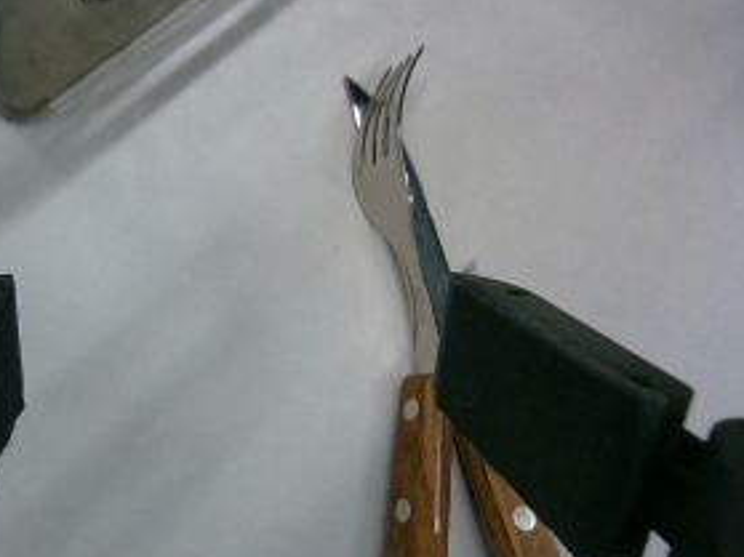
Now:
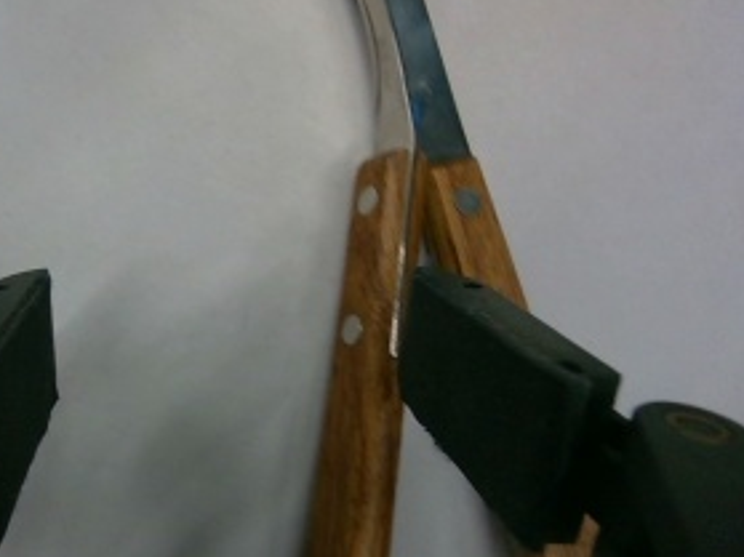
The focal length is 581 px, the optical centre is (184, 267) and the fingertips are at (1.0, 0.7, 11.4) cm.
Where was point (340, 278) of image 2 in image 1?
[390, 468]
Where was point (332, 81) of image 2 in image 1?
[380, 313]
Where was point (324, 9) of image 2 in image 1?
[373, 261]
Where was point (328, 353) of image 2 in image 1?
[384, 527]
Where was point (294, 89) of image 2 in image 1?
[353, 319]
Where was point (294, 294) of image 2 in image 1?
[354, 477]
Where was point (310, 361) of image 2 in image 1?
[370, 533]
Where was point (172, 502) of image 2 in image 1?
out of view
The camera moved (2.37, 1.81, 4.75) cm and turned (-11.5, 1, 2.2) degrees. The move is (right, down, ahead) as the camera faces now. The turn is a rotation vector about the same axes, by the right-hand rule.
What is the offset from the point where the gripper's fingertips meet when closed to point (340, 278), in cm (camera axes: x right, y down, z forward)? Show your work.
In image 1: (390, 468)
Lens distortion: small
Without the rotation = (390, 468) rotated by (11.5, -1, -2.2) degrees = (375, 336)
Parallax in y = 336 - 278 = 58 px
Pixels from centre = 336 - 267 = 69 px
Depth = (focal length * move down - pixels from centre * move ahead) / parallax = (581 * 1.81 - 69 * 4.75) / 58 = (1051.61 - 327.75) / 58 = 723.86 / 58 = 12.5 cm
Right of the camera = (x - centre x) * depth / focal length = (340 - 184) * 12.5 / 581 = 3.4 cm
Down from the camera = (y - centre y) * depth / focal length = (278 - 267) * 12.5 / 581 = 0.2 cm
Offset = (right, down, depth) - fingertips = (3.4, 0.2, 12.5) - (1.0, 0.7, 11.4) = (2.4, -0.5, 1.1) cm
Would the fingertips close on that exact spot? maybe
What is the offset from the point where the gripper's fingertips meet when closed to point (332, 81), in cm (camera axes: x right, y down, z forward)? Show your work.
In image 1: (380, 313)
Lens distortion: small
Without the rotation = (380, 313) rotated by (11.5, -1, -2.2) degrees = (369, 189)
Parallax in y = 189 - 81 = 108 px
Pixels from centre = 189 - 267 = -78 px
Depth = (focal length * move down - pixels from centre * move ahead) / parallax = (581 * 1.81 - (-78) * 4.75) / 108 = (1051.61 - (-370.5)) / 108 = 1422.11 / 108 = 13.2 cm
Right of the camera = (x - centre x) * depth / focal length = (332 - 184) * 13.2 / 581 = 3.4 cm
Down from the camera = (y - centre y) * depth / focal length = (81 - 267) * 13.2 / 581 = -4.2 cm
Offset = (right, down, depth) - fingertips = (3.4, -4.2, 13.2) - (1.0, 0.7, 11.4) = (2.4, -4.9, 1.8) cm
Would the fingertips close on that exact spot? no
